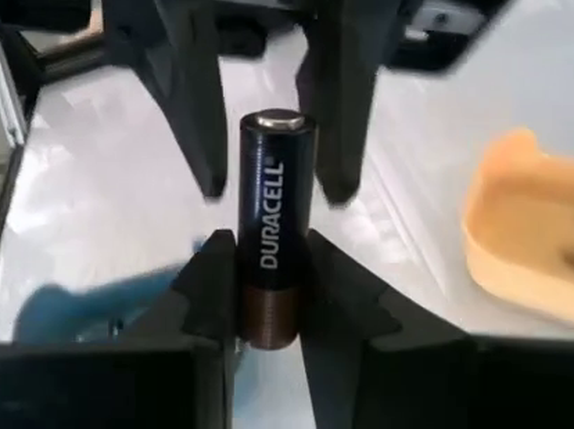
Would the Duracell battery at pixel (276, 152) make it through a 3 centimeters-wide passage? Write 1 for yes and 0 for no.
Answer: 1
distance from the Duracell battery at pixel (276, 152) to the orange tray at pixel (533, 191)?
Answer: 30.8 centimeters
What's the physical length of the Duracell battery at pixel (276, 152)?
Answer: 4.9 centimeters
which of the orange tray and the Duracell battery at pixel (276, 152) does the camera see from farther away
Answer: the orange tray
